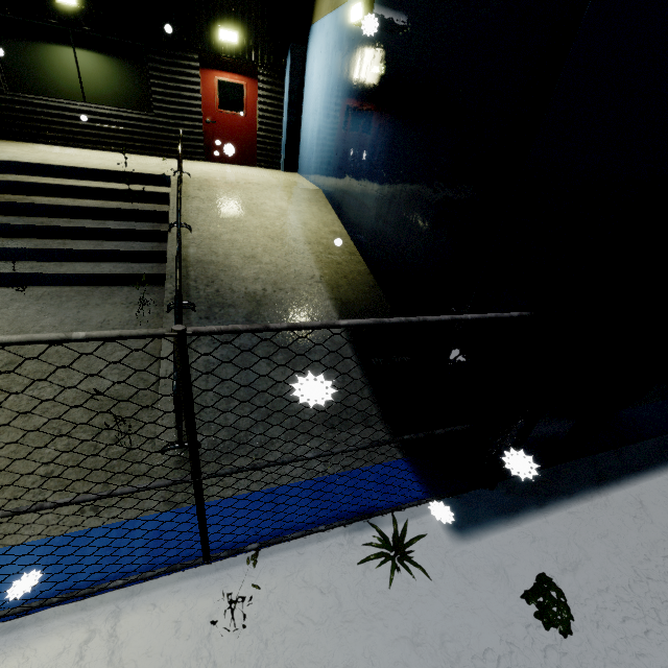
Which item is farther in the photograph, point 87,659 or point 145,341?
point 145,341

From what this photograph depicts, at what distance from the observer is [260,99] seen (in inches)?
371

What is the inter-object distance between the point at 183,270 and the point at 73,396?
7.61 ft

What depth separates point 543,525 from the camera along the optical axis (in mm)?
3209

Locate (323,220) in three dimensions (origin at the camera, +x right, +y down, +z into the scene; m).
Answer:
(-0.24, -2.52, 7.43)

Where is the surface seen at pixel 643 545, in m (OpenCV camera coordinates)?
(2.95, 2.01, 3.18)

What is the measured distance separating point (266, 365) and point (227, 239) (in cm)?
302

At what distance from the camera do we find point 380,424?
158 inches

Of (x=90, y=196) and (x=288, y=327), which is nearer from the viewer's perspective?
(x=288, y=327)

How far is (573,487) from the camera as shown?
11.9ft

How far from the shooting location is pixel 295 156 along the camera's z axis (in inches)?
406

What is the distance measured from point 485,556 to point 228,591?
213 cm

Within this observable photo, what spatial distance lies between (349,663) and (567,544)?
225 centimetres

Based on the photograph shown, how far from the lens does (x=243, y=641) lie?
7.23 feet

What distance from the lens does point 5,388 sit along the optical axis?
145 inches

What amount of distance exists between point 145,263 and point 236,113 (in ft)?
19.4

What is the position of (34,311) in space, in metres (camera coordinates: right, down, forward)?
(-4.43, -0.33, 4.95)

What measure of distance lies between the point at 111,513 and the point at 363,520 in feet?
6.98

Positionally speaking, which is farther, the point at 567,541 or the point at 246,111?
the point at 246,111

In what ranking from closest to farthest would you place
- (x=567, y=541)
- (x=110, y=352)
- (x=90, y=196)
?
(x=567, y=541) → (x=110, y=352) → (x=90, y=196)

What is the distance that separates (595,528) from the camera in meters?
3.26

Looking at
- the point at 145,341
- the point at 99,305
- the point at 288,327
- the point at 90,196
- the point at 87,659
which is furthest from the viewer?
the point at 90,196

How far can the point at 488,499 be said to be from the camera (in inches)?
133
